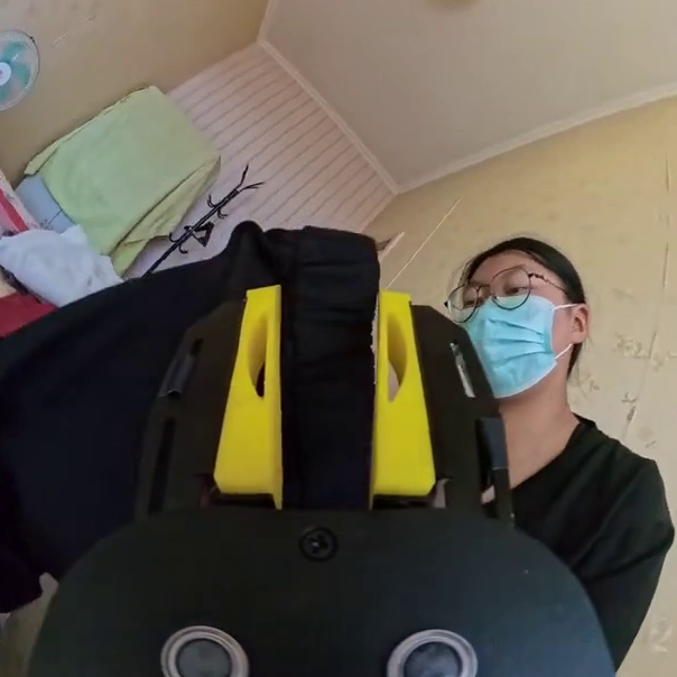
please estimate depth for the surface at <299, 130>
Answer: approximately 2.24 m
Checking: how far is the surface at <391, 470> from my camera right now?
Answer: approximately 0.07 m
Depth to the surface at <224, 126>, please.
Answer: approximately 1.97 m
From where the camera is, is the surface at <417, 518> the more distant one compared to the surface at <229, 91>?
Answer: no
